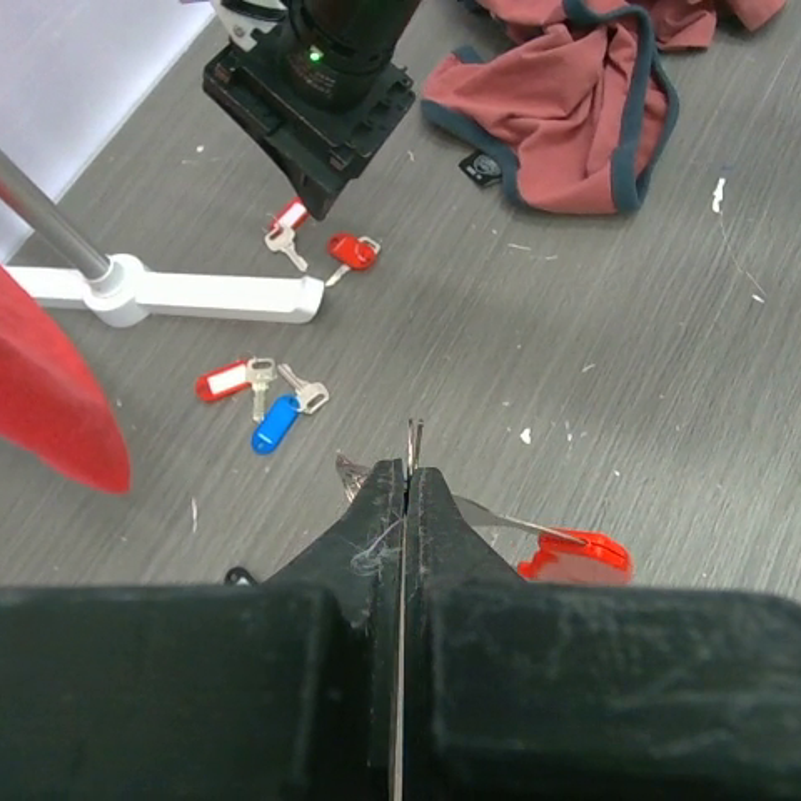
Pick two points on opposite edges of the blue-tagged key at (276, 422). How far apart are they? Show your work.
Actual size ~ 4.7 cm
Edge pixels: (257, 450), (294, 397)
Apparent size = sqrt((294 - 257)**2 + (450 - 397)**2) = 65 px
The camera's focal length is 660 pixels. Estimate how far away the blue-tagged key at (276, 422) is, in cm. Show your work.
Depth = focal length * actual size / apparent size = 660 * 4.7 / 65 = 47.7 cm
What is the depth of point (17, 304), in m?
0.382
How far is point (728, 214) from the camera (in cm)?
47.2
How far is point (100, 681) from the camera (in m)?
0.032
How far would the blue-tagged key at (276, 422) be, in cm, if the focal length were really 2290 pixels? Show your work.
Depth = focal length * actual size / apparent size = 2290 * 4.7 / 65 = 165.6 cm
